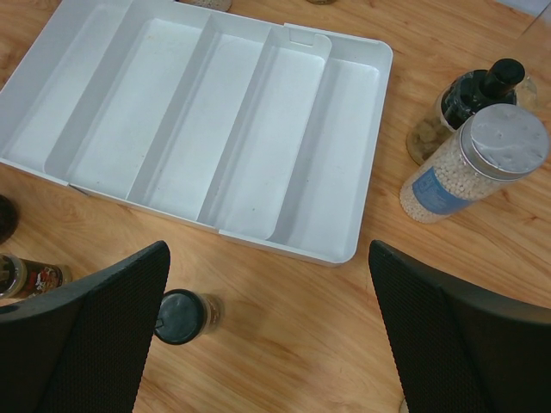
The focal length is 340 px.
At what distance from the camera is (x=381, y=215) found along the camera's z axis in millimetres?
376

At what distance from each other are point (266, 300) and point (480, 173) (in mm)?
230

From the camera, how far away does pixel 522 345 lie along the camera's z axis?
2.35 inches

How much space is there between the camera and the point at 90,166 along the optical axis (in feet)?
1.301

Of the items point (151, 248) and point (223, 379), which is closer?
point (151, 248)

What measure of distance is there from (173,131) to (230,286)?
199mm

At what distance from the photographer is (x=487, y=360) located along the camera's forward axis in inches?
2.73

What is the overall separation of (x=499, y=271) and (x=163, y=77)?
0.460 metres

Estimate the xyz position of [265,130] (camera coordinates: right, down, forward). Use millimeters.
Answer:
(-7, -90, 404)

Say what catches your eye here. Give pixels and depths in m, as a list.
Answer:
- dark bottle (473, 95): 0.287 m
- tray (207, 129): 0.406 m

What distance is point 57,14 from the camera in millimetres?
415

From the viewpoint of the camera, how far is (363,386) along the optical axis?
12.87 inches

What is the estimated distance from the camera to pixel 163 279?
14.2 cm

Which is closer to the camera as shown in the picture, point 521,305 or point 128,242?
point 521,305

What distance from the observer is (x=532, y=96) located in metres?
0.331

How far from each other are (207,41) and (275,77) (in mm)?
103

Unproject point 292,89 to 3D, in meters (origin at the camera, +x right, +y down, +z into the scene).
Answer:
(0.026, -0.146, 0.420)

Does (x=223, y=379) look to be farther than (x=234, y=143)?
No
